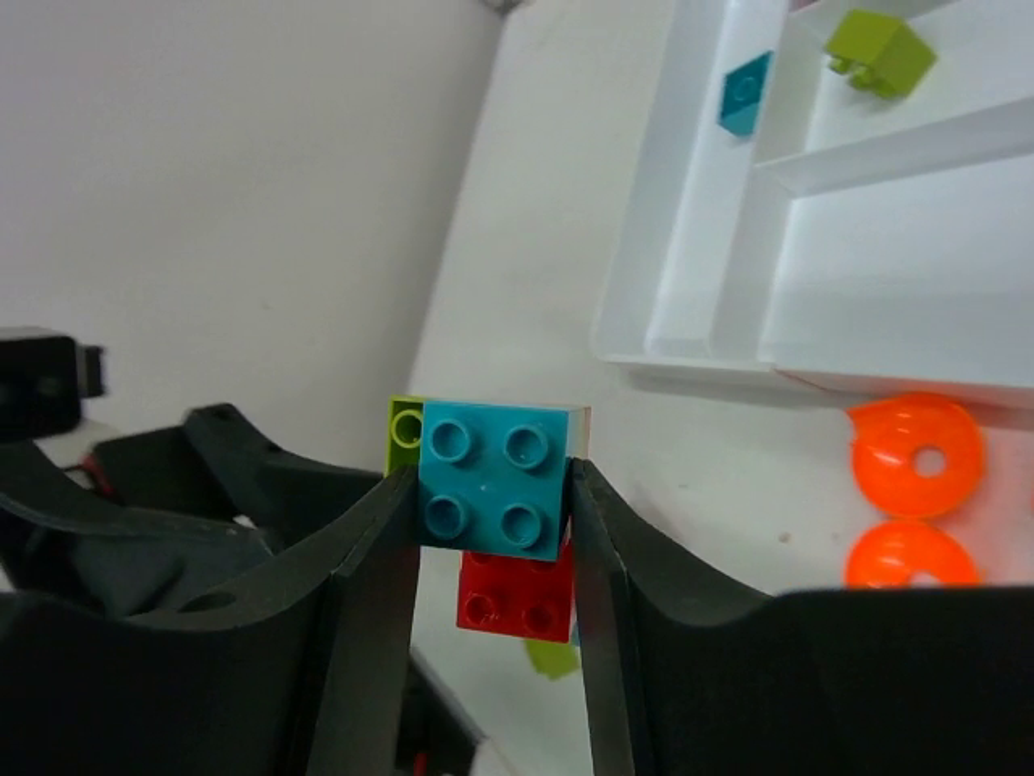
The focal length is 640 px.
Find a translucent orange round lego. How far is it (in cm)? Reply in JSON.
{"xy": [910, 424], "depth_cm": 24.0}
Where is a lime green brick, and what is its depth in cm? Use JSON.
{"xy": [874, 49], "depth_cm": 26.8}
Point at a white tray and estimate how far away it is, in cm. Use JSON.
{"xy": [845, 249], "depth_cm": 29.5}
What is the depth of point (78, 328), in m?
0.642
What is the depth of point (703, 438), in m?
0.349
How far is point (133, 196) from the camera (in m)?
0.651
